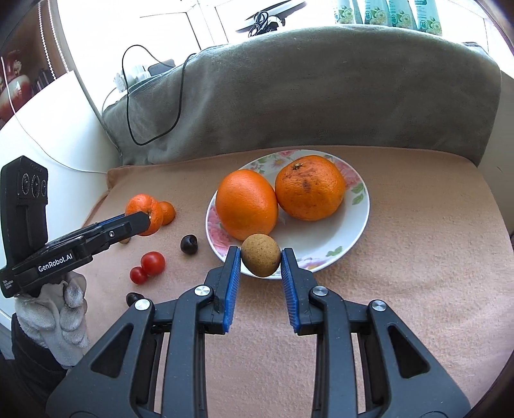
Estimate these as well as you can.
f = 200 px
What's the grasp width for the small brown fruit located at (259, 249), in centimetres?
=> The real-world width of the small brown fruit located at (259, 249) is close to 2.3 centimetres.
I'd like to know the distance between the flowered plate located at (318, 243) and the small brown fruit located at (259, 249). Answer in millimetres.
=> Between the flowered plate located at (318, 243) and the small brown fruit located at (259, 249), the distance is 88 millimetres.
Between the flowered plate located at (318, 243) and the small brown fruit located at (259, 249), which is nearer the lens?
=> Checking the small brown fruit located at (259, 249) against the flowered plate located at (318, 243), the one with less depth is the small brown fruit.
